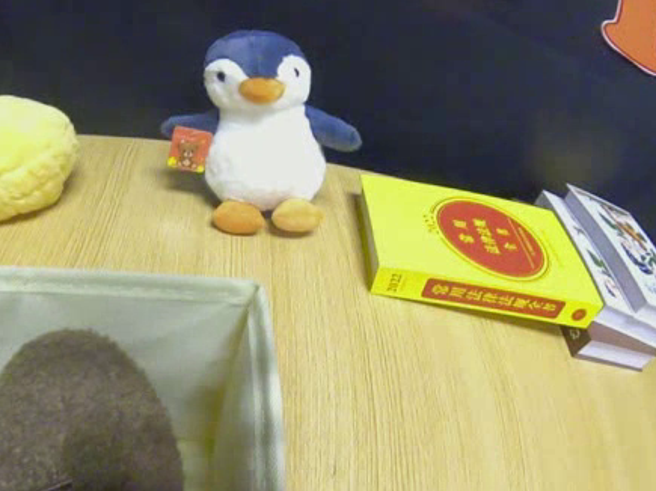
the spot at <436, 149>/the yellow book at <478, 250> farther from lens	the spot at <436, 149>
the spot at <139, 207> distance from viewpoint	49.1 cm
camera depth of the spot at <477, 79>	66.0 cm
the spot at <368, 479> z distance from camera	32.0 cm
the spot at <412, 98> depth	68.4 cm
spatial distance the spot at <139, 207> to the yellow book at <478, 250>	35.5 cm
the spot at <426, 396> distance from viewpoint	40.0 cm
